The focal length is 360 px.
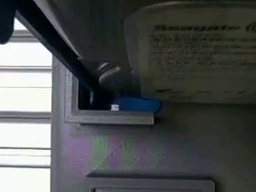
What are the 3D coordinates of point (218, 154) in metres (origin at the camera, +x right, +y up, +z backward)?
(0.041, -0.027, -0.163)

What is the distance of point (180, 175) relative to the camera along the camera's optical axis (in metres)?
0.162

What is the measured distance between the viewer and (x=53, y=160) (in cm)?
16.5

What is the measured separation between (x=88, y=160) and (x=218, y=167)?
0.060 meters

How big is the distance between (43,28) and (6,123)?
0.395 ft

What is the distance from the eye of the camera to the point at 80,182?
0.163m

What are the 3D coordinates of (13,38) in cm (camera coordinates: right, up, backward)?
(-5.5, 2.7, -17.9)

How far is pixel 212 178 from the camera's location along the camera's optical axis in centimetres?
16.2

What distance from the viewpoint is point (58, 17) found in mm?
54

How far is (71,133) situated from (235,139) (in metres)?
0.075

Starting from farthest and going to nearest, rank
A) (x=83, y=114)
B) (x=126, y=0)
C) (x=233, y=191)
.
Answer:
(x=233, y=191), (x=83, y=114), (x=126, y=0)

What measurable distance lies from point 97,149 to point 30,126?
0.036 meters

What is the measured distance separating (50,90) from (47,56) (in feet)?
0.055

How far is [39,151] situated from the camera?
0.567 feet

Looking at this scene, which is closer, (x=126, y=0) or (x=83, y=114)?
(x=126, y=0)

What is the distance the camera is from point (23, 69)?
0.177 meters

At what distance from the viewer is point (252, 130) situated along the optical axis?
0.164m

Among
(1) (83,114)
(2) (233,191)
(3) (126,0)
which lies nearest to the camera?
(3) (126,0)

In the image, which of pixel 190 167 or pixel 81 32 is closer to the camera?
pixel 81 32

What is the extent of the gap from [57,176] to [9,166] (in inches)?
1.06

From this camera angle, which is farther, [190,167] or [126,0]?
[190,167]

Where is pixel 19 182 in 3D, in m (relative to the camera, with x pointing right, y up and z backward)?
(-0.053, -0.042, -0.172)

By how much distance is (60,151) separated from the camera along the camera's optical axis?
16.5 centimetres
